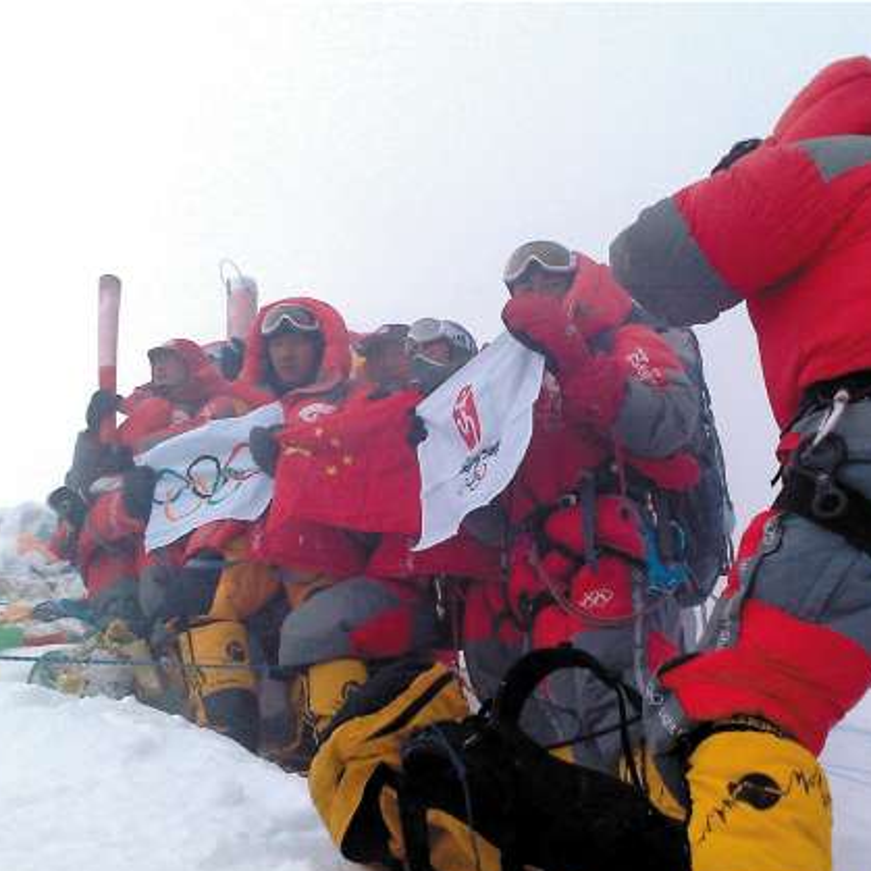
Not the length, the width: how wide is the red glove located at [547, 331]? -> Approximately 0.13 meters.
So how long's the red glove located at [547, 331]? -> Approximately 0.24 meters.
Which is farther from the spot the photo was taken from, the backpack located at [502, 822] or the red glove located at [547, 331]? -> The red glove.
